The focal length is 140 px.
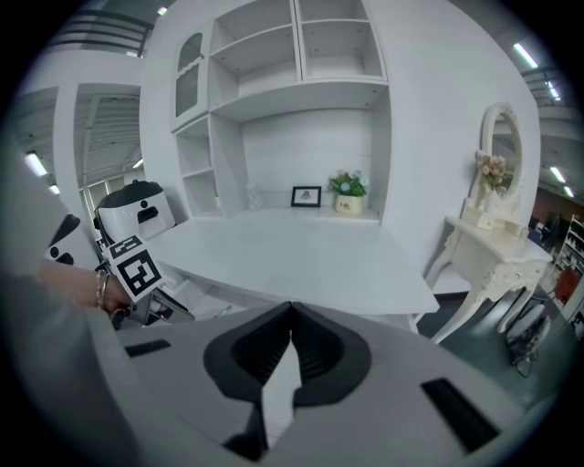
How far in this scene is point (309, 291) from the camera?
234mm

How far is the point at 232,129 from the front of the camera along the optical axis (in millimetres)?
573

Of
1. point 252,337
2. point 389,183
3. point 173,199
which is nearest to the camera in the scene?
point 252,337

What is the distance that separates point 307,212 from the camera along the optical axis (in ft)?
2.038

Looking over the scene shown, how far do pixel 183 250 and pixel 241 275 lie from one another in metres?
0.274

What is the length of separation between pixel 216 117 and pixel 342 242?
742 mm

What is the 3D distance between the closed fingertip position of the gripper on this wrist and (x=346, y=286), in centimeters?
17.2

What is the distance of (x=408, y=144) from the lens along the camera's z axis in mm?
383

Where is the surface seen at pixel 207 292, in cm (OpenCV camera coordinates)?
(-28.0, 18.7, 38.4)

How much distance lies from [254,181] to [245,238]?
0.475 metres

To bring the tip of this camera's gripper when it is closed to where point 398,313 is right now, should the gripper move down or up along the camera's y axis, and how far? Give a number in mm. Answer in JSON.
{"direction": "down", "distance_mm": 78}

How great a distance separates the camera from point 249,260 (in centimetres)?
32.7

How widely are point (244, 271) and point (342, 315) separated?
9.92 inches

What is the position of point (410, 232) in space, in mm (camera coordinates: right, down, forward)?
(592, -14, 574)

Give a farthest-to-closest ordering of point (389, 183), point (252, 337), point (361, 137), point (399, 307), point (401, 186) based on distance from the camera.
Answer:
point (361, 137) → point (401, 186) → point (389, 183) → point (399, 307) → point (252, 337)

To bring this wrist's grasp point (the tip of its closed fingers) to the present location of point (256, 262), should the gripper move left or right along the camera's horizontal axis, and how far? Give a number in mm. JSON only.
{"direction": "left", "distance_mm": 81}

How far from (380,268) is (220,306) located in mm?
429

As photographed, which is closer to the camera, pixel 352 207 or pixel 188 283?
pixel 188 283

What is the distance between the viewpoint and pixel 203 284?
0.368 metres

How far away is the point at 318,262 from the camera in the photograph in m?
0.308

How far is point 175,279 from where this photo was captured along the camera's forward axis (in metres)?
0.354

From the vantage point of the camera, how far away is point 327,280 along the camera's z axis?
256 mm

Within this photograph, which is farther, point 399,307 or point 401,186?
point 401,186

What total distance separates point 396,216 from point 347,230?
0.304m

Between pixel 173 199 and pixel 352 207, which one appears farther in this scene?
pixel 173 199

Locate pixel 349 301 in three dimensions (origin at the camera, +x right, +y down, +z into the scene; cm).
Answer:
(9.2, 11.1, 20.7)

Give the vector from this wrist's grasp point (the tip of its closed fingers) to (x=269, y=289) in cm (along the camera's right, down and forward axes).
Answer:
(-3.8, 4.8, 13.5)
